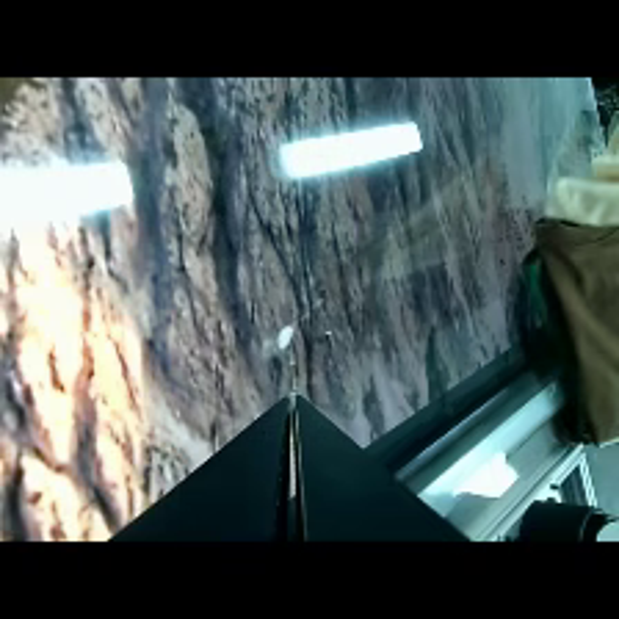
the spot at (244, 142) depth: 60.9 centimetres
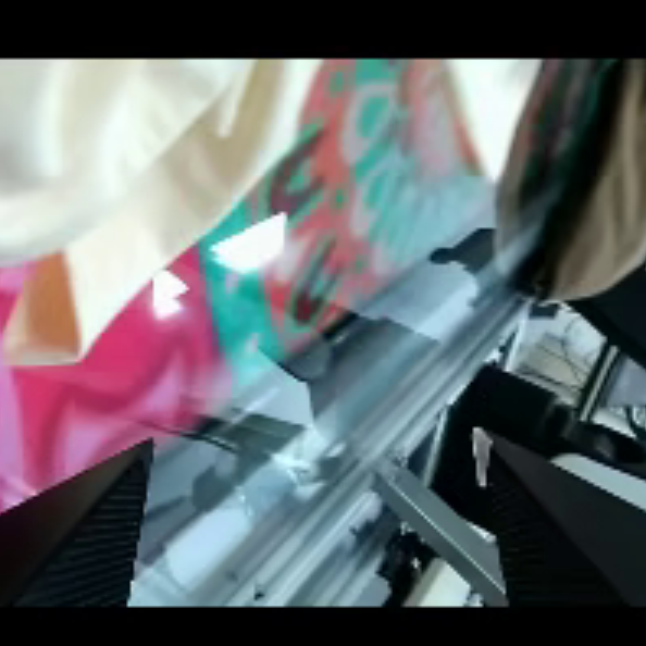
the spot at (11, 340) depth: 27.8 centimetres
